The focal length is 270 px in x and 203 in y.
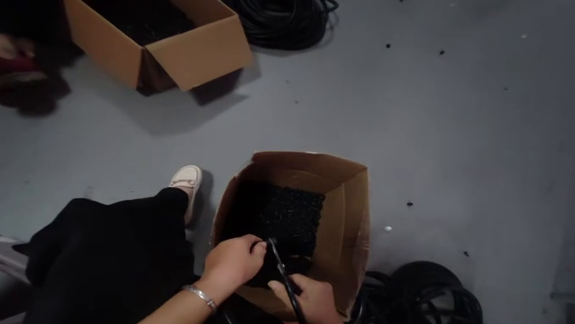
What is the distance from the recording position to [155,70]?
2.808 ft

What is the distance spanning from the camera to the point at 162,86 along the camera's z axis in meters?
0.92

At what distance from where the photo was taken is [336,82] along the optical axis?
4.085ft

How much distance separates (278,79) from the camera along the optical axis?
1.16 metres

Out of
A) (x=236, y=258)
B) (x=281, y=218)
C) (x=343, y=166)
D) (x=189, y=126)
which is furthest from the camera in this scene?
(x=189, y=126)

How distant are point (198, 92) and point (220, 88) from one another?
0.267 feet

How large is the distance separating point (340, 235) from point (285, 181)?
0.874 ft

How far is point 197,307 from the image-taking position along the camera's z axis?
0.822 ft

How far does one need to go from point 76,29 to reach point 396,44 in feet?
4.16

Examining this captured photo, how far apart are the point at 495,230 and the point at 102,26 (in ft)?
5.46

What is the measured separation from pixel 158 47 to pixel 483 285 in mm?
1543

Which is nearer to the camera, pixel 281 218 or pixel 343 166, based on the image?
pixel 343 166

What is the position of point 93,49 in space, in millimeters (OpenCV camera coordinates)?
(-589, -439, 869)

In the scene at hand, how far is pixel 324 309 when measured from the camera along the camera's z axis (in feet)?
1.15

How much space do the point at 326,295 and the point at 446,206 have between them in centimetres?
94.9

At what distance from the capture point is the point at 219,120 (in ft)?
3.17

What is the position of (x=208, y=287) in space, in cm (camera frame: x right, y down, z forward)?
(-8.9, 18.7, 27.3)

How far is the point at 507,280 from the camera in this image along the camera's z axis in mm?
1052

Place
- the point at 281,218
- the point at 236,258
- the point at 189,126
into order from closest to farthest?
the point at 236,258 → the point at 281,218 → the point at 189,126

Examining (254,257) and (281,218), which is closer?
(254,257)

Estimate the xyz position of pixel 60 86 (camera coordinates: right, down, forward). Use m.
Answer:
(-0.706, -0.302, 0.865)

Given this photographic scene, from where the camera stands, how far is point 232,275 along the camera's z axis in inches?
11.58
